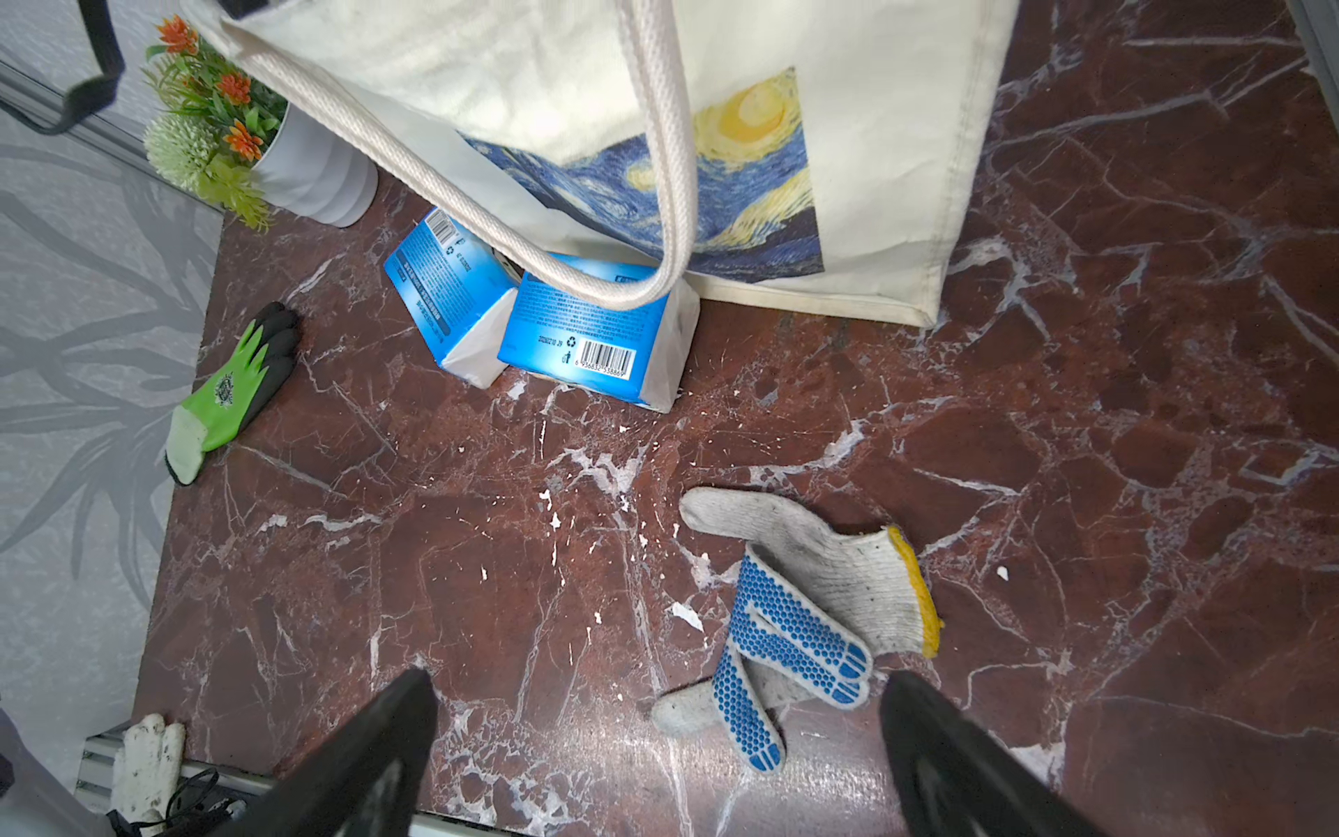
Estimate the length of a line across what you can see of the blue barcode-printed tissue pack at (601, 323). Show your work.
Real span: about 14.0 cm
Endpoints: (517, 297), (688, 351)
Span in the image = sqrt((688 - 517)^2 + (351 - 297)^2) = 179 px
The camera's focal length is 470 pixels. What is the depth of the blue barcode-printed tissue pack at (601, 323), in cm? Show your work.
Distance from the camera = focal length * real span / span in the image = 470 * 14.0 / 179 = 36.8 cm
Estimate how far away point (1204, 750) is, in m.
0.242
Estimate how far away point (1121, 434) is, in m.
0.277
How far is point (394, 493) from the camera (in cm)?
47.7
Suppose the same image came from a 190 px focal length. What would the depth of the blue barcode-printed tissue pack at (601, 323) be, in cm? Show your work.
Distance from the camera = focal length * real span / span in the image = 190 * 14.0 / 179 = 14.9 cm
